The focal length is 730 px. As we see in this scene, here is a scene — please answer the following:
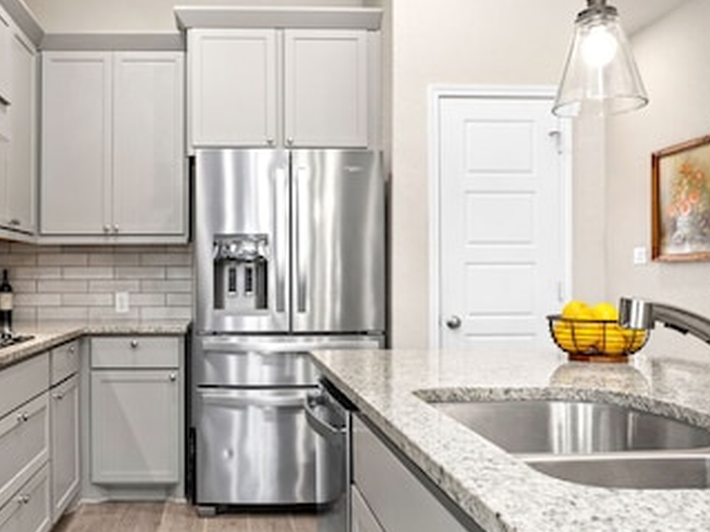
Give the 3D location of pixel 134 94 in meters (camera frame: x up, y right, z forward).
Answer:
(0.92, -1.19, 3.81)

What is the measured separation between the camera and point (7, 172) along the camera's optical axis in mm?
3232

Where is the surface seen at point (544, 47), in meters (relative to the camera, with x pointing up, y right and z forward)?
(1.07, 0.91, 3.78)

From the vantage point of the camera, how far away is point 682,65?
534 cm

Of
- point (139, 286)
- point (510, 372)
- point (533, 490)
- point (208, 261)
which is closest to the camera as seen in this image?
point (533, 490)

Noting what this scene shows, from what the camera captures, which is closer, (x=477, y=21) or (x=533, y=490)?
(x=533, y=490)

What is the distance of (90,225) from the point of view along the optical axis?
12.3 feet

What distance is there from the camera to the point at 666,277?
5.42 m

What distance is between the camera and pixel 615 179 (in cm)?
627

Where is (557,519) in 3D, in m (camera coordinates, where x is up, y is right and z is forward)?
(-0.24, 0.19, 0.70)

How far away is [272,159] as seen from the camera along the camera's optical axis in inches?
137

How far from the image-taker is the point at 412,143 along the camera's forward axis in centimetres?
364

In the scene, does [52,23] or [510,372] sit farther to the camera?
[52,23]

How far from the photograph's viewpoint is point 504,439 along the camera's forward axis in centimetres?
158

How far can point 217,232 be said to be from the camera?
3.44m

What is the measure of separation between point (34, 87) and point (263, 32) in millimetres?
1245

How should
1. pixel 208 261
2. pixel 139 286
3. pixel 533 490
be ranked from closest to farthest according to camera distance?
1. pixel 533 490
2. pixel 208 261
3. pixel 139 286

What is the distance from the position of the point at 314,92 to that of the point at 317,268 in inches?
37.2

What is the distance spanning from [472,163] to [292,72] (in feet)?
3.35

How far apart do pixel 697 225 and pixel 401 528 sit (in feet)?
14.7

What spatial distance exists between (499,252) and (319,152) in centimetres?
102

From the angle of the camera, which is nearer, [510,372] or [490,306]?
[510,372]

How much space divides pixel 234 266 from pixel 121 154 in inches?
37.3
